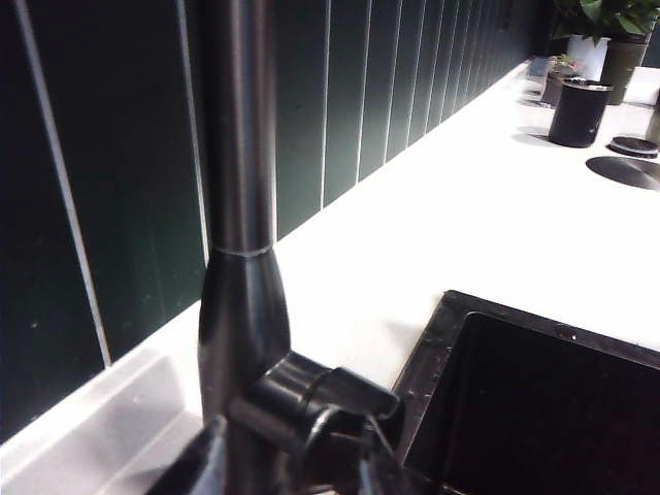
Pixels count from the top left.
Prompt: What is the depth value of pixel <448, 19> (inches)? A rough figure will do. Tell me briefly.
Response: Looking through the camera, pixel <448, 19> is about 26in away.

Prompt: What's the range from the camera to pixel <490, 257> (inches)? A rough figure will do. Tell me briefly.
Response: In camera coordinates, pixel <490, 257> has a depth of 19in.

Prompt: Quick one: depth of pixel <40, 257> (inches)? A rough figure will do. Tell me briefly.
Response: The camera's distance to pixel <40, 257> comes out to 8in.

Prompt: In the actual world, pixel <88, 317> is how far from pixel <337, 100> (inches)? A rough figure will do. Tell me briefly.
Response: From pixel <88, 317> to pixel <337, 100> it is 11in.

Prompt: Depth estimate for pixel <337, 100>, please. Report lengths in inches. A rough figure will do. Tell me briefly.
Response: Along the camera's viewing axis, pixel <337, 100> is 16in out.

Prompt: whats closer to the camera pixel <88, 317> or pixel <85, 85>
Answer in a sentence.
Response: In the depth comparison of pixel <88, 317> and pixel <85, 85>, the closer one is pixel <85, 85>.

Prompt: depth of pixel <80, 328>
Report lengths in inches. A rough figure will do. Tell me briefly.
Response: The camera is separated from pixel <80, 328> by 9in.

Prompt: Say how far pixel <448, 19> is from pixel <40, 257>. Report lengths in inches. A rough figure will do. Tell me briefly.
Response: The distance of pixel <448, 19> from pixel <40, 257> is about 24in.

